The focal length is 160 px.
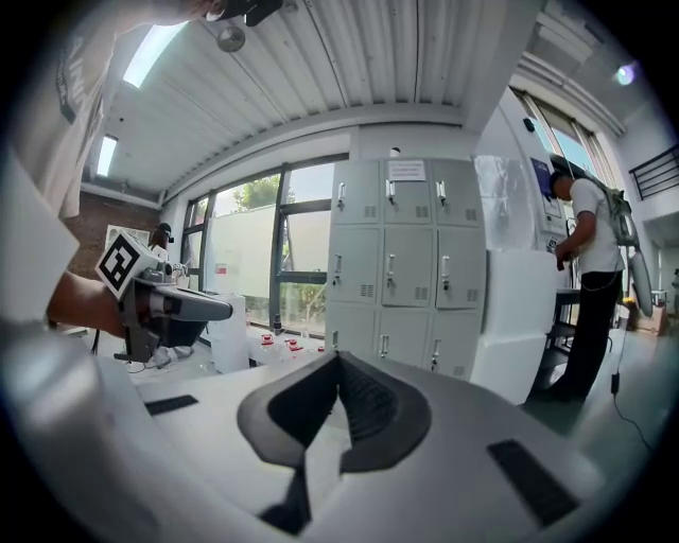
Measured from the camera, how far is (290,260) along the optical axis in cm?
186.9

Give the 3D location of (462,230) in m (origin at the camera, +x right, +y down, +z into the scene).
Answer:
(0.659, -0.228, 0.739)

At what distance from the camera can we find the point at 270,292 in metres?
1.800

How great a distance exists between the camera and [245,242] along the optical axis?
204.2cm

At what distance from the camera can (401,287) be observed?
2.675 ft

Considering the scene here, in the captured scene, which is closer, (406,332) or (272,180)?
(406,332)

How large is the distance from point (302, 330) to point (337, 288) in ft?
3.628

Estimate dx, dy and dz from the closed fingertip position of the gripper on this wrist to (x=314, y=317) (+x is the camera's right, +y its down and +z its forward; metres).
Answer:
(-0.299, 0.465, 1.661)

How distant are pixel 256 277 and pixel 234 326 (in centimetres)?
77.8

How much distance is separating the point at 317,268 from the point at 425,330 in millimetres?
1284

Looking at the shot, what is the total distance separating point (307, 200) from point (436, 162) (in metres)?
1.417

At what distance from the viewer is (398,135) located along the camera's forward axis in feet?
4.177

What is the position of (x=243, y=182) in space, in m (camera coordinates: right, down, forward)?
(-1.544, -1.410, 2.097)

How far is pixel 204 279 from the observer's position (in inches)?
87.14

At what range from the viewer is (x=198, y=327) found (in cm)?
18.0

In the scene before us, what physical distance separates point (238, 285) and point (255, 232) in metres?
0.871

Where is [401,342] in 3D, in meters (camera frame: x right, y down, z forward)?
(0.330, 0.384, 0.808)

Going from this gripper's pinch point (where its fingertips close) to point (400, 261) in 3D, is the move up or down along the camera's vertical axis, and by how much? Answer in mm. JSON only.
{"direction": "up", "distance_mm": 111}

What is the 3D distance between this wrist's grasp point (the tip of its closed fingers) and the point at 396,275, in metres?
0.778

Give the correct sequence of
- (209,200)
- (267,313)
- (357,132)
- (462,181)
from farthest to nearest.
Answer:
(209,200) → (267,313) → (357,132) → (462,181)

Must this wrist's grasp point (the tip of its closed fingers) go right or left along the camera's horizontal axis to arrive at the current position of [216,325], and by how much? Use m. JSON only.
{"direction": "left", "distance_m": 1.188}

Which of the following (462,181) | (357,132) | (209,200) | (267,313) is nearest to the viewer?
(462,181)

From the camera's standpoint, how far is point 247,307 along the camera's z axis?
2019 mm

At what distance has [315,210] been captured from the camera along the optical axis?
5.821 feet

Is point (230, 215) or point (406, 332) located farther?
point (230, 215)

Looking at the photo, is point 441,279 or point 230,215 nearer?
point 441,279

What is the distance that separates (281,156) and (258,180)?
1.912 feet
